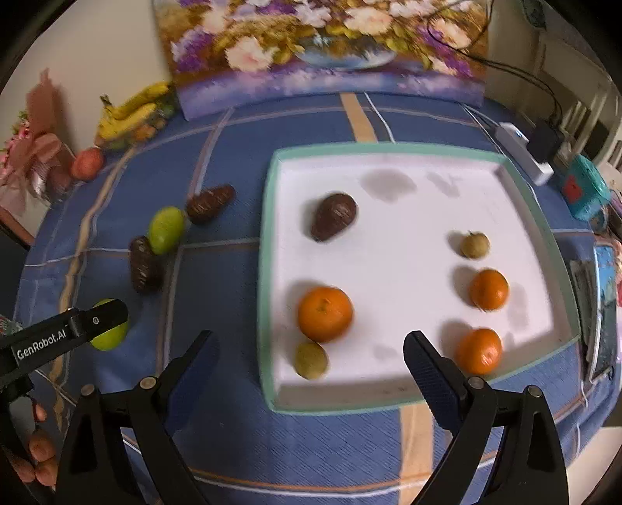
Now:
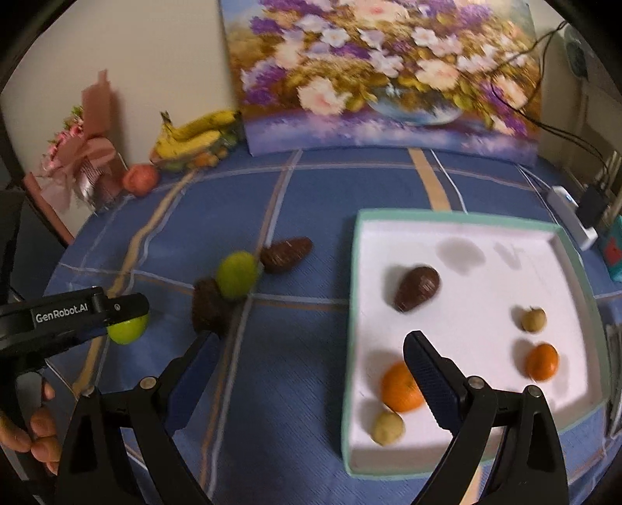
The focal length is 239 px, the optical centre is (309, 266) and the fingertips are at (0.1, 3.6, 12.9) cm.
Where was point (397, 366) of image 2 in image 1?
[309, 292]
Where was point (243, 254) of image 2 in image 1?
[171, 210]
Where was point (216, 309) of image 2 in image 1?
[152, 267]
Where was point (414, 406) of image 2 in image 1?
[332, 334]
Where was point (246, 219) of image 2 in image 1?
[178, 179]
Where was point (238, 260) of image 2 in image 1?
[166, 216]
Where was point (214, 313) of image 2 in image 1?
[151, 271]
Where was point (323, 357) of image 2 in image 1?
[246, 294]
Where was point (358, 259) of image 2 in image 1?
[275, 198]
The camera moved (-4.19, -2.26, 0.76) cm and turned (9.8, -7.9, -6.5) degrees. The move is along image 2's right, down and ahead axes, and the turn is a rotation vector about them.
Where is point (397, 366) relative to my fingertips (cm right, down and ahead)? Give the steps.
In image 1: (309, 292)
Lens distortion: too large to triangulate
Estimated depth: about 14.6 cm
Right of the camera: about 6.0 cm
Down from the camera: about 6.8 cm
From the fingertips = (right, down, depth) - fingertips = (6.0, 6.8, 14.6) - (0.1, 3.6, 12.9) = (5.9, 3.2, 1.7) cm
Between the fingers? no
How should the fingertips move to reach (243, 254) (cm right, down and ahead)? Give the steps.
In image 1: (171, 210)
Lens distortion: too large to triangulate
Estimated depth: about 22.5 cm
Right of the camera: about -6.4 cm
Down from the camera: about -1.2 cm
From the fingertips = (right, down, depth) - fingertips = (-6.4, -1.2, 22.5) - (0.1, 3.6, 12.9) = (-6.5, -4.8, 9.6) cm
Between the fingers? no
